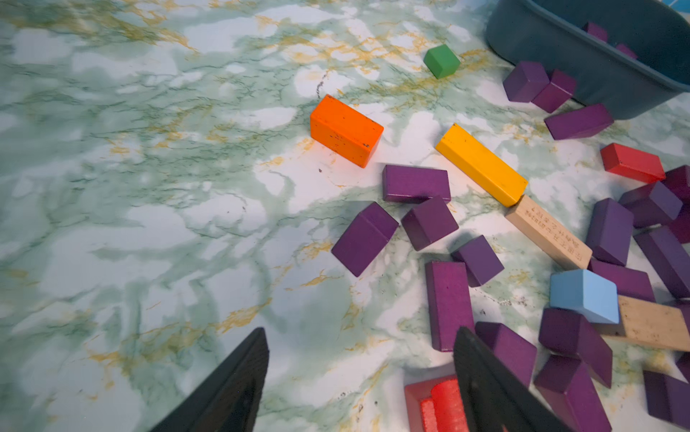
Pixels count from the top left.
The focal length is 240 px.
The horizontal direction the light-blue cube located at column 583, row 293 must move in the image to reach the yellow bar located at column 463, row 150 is left.
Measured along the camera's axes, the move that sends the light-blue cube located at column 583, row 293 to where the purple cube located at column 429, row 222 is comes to 119 millimetres to the left, 52 millimetres up and 1 millimetre forward.
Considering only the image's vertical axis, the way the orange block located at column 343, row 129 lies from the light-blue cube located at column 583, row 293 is up.
